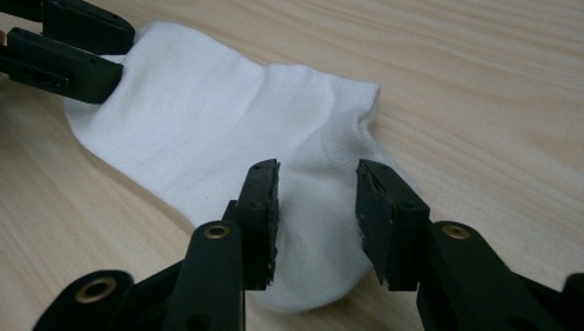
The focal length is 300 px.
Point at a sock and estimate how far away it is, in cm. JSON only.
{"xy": [205, 113], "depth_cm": 13.8}
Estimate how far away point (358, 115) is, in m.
0.10
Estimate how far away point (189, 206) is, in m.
0.11
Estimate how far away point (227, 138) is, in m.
0.13
